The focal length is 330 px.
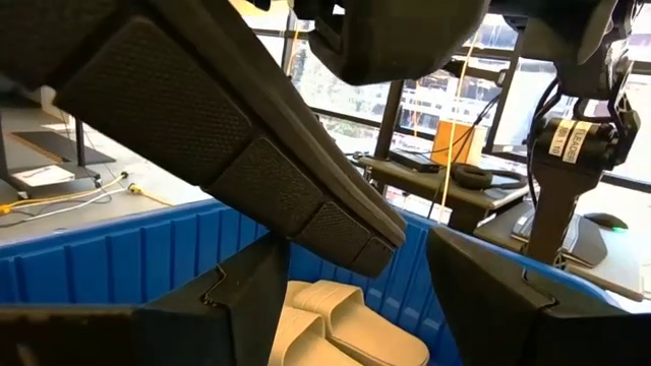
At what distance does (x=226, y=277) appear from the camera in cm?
6.9

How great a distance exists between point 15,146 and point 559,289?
381.5cm

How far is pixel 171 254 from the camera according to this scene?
1.185 feet

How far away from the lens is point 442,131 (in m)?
1.109

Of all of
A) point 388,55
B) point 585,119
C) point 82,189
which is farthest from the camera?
point 82,189

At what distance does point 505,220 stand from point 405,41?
0.969 metres

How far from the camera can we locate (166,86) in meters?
0.063

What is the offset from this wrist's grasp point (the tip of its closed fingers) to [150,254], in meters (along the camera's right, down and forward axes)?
(-0.195, 0.052, 0.230)

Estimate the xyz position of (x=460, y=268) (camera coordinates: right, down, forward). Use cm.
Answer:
(3.3, 2.1, 8.2)

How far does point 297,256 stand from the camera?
56.0cm

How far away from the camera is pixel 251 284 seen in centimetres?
7.0

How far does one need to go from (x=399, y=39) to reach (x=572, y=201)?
47.6 cm

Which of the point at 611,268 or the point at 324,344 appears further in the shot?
the point at 611,268

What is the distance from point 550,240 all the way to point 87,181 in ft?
10.754

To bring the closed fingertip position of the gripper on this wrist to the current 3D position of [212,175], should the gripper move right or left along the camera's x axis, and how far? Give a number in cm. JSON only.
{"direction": "left", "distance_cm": 3.7}

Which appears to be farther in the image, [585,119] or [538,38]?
[585,119]

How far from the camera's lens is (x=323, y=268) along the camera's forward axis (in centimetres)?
55.9

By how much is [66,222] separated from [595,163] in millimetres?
2808

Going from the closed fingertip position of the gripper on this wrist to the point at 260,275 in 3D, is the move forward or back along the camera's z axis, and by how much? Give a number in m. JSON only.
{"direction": "back", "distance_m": 0.034}

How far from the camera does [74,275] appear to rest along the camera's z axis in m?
0.288

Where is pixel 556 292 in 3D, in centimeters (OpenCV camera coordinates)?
(4.5, 2.1, 6.3)

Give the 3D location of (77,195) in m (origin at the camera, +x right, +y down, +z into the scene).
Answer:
(-2.003, 0.075, 2.600)

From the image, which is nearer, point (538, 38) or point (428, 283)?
point (538, 38)

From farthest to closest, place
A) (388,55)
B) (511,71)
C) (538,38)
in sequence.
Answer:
(511,71) → (538,38) → (388,55)

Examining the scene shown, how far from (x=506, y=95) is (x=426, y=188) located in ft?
1.069

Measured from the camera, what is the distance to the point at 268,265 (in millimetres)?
80

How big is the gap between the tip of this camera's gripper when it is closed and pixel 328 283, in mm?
449
